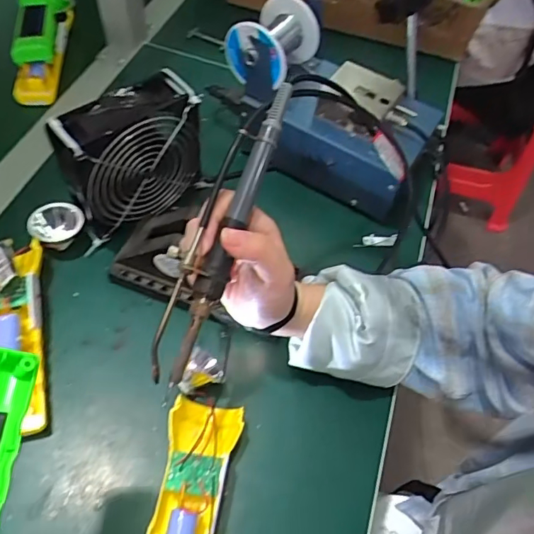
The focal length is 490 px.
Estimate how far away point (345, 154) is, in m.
0.461
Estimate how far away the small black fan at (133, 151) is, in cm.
44.0
